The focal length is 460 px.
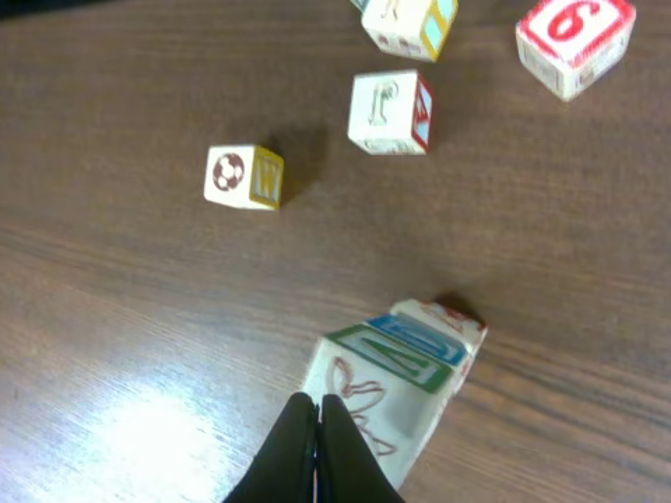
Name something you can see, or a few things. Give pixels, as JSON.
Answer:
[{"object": "red outline drawing", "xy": [369, 398]}]

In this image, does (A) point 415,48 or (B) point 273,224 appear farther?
(B) point 273,224

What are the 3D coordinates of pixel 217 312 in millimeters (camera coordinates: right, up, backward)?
(-73, -37, -275)

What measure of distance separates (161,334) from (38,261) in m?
0.150

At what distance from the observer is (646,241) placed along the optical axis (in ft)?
0.613

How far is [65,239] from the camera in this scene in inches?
13.54

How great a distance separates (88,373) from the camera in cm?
32.0

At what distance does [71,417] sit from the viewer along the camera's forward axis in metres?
0.324

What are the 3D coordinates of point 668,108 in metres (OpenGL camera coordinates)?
(0.134, 0.058, -0.187)

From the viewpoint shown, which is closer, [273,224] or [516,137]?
[516,137]

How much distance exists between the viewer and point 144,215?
309mm

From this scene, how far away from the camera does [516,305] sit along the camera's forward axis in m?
0.205

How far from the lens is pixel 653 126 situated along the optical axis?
189mm

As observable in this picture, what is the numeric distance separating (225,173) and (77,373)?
0.205 metres

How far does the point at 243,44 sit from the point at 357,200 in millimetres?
132

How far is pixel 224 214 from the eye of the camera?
0.279 m

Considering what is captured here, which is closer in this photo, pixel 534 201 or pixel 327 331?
pixel 534 201

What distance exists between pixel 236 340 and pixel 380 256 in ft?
0.334
